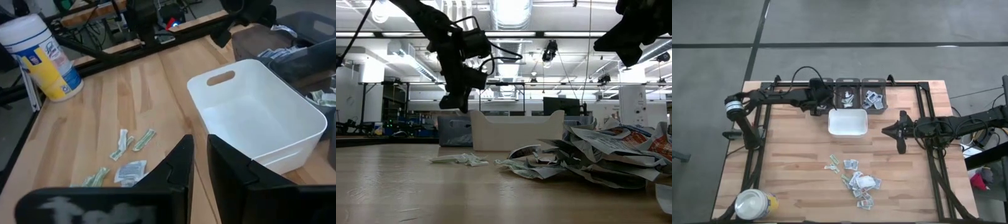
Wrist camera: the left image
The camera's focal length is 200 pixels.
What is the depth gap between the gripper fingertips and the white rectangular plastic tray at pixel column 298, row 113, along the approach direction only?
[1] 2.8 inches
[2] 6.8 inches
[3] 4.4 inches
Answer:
2
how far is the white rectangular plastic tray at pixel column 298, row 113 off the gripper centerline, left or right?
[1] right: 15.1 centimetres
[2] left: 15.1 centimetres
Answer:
1
